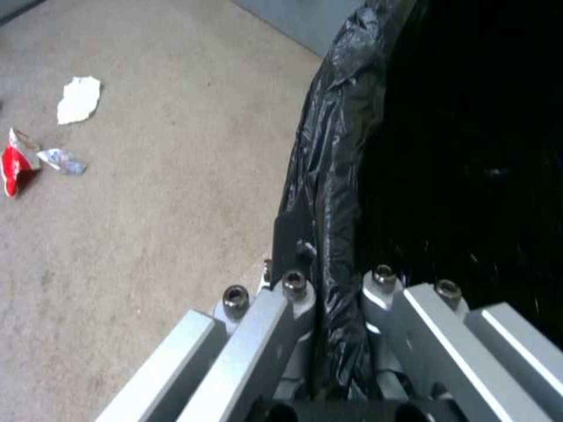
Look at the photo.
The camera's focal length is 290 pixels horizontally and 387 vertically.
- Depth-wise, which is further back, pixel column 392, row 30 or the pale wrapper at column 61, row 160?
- The pale wrapper at column 61, row 160
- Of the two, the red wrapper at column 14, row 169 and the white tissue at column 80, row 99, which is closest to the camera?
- The red wrapper
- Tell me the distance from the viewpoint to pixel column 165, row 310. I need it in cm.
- 46.7 cm
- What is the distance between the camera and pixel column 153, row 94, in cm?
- 77.0 cm
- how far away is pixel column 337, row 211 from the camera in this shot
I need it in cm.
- 11.2 cm
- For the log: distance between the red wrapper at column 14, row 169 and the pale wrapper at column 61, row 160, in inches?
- 3.7 in
